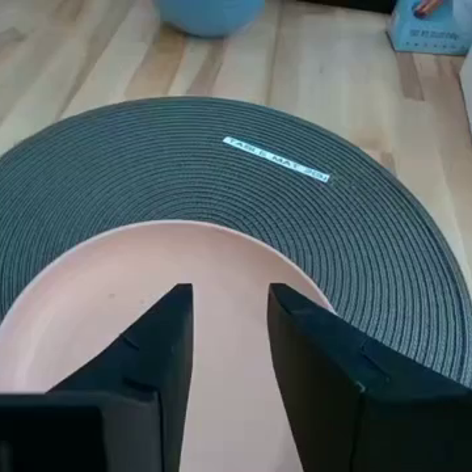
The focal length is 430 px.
Q: What side-to-side motion aligns the claw with the white label located at x=277, y=157? Answer in millimeters. Use a full sentence.
A: For the fingers to line up with the white label located at x=277, y=157, the hand should shift 54 millimetres right.
Q: how far do the fingers have to go forward to get to the white label located at x=277, y=157
Answer in millimeters. Use a full sentence.
A: For the fingertips to be even with the white label located at x=277, y=157, the arm must advance 278 millimetres.
